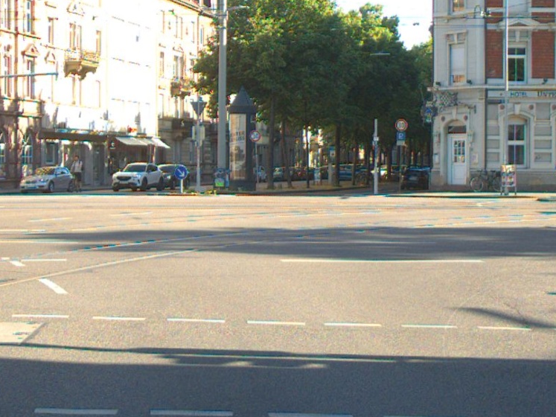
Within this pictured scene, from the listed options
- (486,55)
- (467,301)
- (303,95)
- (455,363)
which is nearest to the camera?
(455,363)

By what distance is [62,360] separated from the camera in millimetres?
8523

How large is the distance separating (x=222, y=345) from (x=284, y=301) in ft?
9.17

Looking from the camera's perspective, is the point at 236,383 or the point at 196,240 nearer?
the point at 236,383

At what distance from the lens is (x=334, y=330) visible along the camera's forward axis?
34.3ft

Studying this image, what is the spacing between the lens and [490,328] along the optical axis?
1083 centimetres

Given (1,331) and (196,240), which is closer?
(1,331)

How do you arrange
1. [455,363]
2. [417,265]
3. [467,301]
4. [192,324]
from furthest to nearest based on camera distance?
1. [417,265]
2. [467,301]
3. [192,324]
4. [455,363]

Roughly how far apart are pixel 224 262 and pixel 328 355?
23.7ft

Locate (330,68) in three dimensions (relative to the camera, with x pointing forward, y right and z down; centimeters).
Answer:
(6923, 303, -767)

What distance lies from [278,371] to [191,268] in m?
7.12

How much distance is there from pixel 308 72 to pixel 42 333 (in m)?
59.6

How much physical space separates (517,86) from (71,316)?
4957 cm

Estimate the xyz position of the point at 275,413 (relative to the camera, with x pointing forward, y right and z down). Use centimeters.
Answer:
(713, -2, 115)

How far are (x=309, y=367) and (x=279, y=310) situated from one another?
9.81 ft

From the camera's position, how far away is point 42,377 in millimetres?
8006

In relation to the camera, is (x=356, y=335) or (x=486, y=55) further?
(x=486, y=55)

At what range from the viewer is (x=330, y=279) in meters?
14.4

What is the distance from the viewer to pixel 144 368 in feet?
27.3

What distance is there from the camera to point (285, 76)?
68.4 m

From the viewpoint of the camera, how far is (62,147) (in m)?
78.8

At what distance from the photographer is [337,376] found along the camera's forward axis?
8.28 metres

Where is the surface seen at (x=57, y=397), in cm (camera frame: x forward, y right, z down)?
(745, -136, 111)
